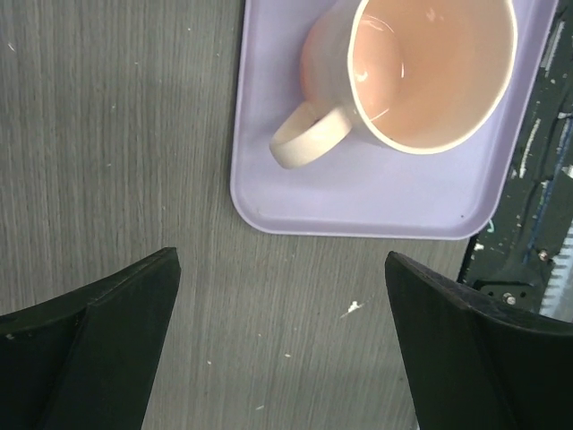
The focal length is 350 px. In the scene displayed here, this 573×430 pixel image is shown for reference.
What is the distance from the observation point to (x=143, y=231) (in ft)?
0.78

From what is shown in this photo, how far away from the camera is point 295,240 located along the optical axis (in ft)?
0.88

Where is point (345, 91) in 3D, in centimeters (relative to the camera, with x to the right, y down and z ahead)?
(2.6, -5.6, 15.8)

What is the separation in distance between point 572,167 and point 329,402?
305 millimetres

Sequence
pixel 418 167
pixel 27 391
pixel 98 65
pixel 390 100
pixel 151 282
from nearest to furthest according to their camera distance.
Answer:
1. pixel 27 391
2. pixel 151 282
3. pixel 98 65
4. pixel 390 100
5. pixel 418 167

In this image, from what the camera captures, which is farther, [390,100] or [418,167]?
[418,167]

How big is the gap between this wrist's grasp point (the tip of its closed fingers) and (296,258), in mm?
124

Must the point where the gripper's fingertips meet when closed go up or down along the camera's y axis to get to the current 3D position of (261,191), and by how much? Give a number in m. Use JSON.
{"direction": "up", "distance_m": 0.034}

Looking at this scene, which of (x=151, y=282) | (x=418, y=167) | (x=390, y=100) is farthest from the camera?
(x=418, y=167)

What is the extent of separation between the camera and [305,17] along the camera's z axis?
8.69 inches

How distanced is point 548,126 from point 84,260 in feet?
1.24

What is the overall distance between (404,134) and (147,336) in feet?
0.54

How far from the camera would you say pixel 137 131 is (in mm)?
217

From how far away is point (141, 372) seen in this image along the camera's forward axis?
0.11 m

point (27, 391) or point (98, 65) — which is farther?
point (98, 65)

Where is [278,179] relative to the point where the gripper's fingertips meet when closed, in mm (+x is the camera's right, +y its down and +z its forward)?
(-3, -43, 98)

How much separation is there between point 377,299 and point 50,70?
0.933 ft

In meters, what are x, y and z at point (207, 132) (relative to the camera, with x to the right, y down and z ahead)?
(-0.052, -0.055, 0.228)

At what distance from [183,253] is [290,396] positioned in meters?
0.17

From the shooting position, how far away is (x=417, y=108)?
21.8cm

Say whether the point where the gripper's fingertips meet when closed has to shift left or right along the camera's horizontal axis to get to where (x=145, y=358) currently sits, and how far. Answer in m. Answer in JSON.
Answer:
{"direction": "left", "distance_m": 0.044}

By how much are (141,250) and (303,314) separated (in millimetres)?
136

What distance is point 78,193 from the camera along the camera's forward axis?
219 millimetres

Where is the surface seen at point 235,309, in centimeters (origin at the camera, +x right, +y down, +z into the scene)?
(-4.0, 7.2, 27.1)

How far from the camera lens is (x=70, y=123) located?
0.21m

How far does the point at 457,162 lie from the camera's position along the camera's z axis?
281 mm

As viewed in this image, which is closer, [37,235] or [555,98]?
[37,235]
